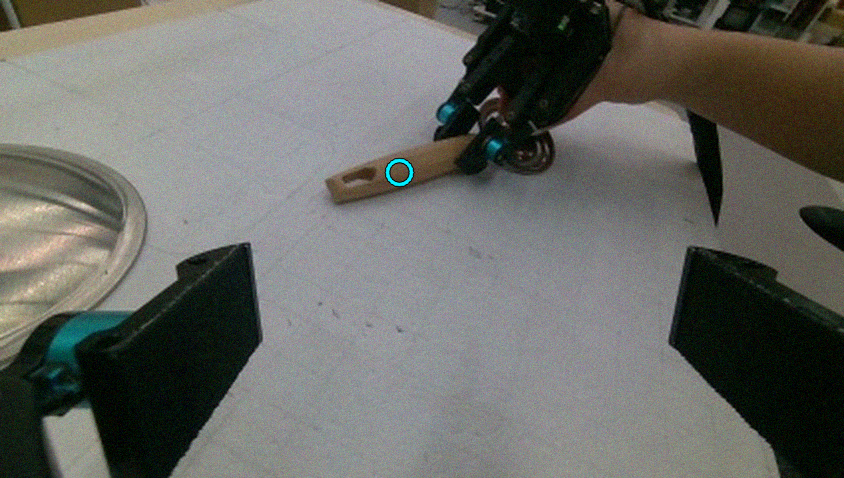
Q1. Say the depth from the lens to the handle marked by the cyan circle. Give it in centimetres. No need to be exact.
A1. 28 centimeters.

